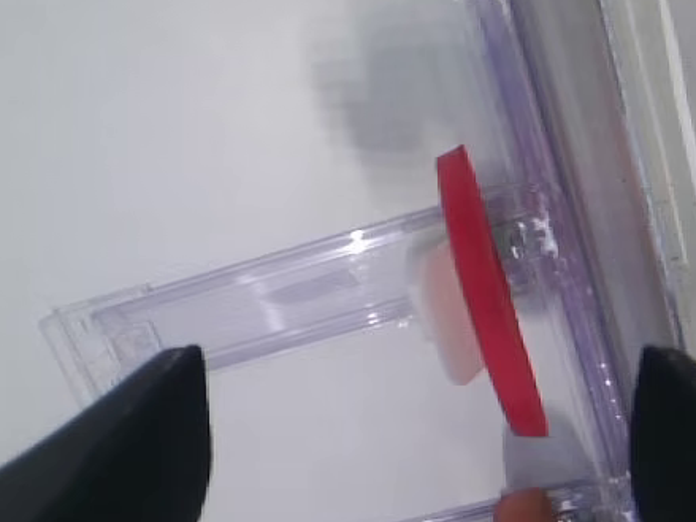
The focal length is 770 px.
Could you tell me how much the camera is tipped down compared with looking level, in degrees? 67 deg.
